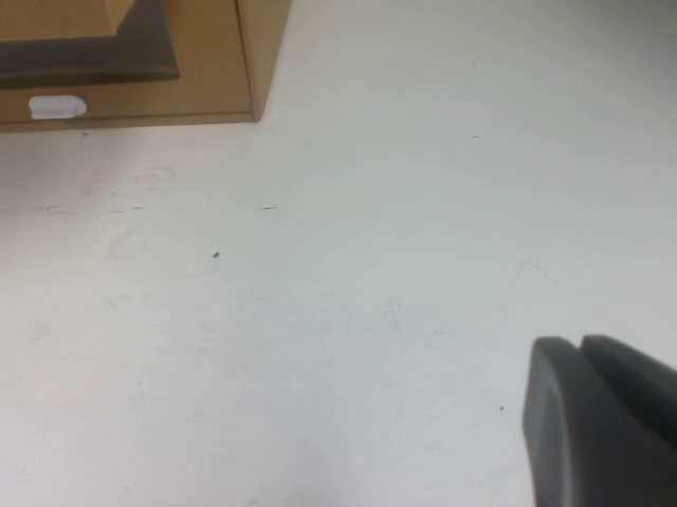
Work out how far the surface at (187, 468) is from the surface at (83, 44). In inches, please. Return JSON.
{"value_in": 11.8}
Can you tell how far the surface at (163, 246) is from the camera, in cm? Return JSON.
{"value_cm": 35.8}
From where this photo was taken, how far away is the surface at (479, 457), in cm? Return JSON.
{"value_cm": 24.7}
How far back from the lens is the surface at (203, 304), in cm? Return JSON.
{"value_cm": 32.1}
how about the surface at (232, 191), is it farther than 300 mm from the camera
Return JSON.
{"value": true}
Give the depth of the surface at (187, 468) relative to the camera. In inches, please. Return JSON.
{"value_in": 10.0}
